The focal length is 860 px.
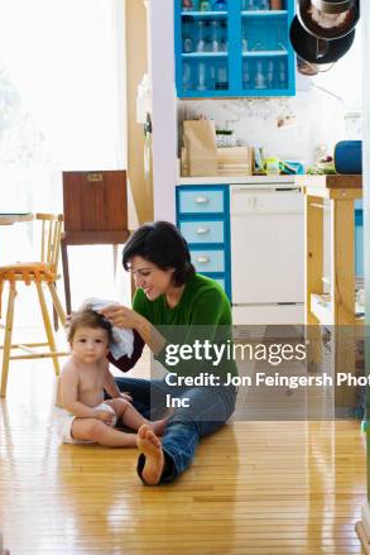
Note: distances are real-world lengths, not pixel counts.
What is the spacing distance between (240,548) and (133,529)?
1.06ft

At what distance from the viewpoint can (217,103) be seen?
237 inches

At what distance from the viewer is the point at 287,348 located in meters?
5.20

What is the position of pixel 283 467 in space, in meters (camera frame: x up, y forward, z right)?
(-0.64, 2.90, 0.33)

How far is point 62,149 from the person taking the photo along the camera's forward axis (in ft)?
22.0

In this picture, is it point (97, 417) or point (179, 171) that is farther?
point (179, 171)

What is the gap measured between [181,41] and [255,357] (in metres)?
2.18

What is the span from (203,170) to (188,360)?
93.2 inches

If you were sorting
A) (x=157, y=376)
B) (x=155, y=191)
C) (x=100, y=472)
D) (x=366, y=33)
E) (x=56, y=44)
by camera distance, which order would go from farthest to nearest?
(x=56, y=44) > (x=155, y=191) > (x=157, y=376) > (x=100, y=472) > (x=366, y=33)

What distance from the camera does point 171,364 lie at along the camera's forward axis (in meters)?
3.42

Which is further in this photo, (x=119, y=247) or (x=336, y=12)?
(x=119, y=247)

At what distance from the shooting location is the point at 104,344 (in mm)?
3200

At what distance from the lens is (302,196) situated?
5.29 m

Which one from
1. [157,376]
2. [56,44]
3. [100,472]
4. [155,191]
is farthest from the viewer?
[56,44]

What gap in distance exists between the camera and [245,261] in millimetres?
5359

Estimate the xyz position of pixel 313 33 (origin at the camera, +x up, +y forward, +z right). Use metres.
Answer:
(0.95, 3.31, 0.50)

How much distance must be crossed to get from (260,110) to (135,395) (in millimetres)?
3083

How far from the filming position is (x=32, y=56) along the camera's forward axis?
665cm

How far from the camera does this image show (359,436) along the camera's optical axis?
10.7 ft

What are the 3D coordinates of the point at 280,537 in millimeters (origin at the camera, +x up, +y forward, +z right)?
(-682, 2278, 252)

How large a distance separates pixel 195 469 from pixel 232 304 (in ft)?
8.41

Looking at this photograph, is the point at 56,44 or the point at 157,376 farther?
the point at 56,44

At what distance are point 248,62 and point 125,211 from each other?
1.37 m
